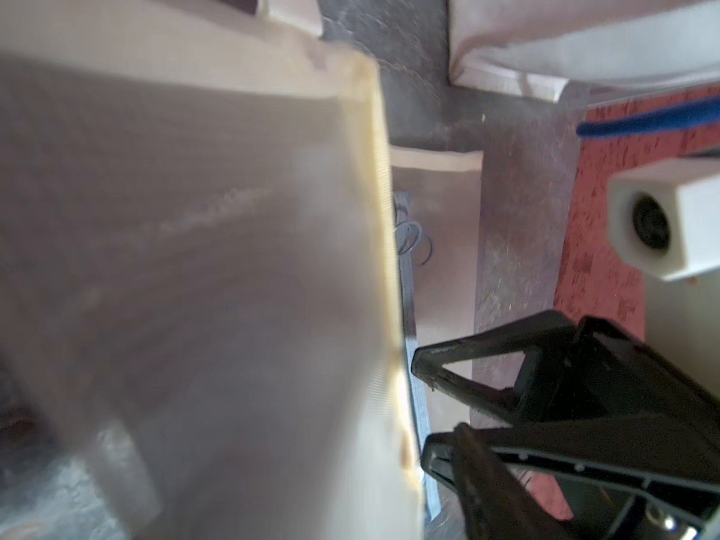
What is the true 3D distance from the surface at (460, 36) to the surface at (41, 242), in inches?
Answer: Approximately 9.8 in.
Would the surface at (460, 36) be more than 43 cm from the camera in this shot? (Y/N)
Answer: N.
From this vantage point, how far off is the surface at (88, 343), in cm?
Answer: 9.0 cm or so.
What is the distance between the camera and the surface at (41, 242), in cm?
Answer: 8.0 cm, roughly.
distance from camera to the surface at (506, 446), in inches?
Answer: That's 4.0 in.
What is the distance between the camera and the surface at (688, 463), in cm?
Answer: That's 8.8 cm.
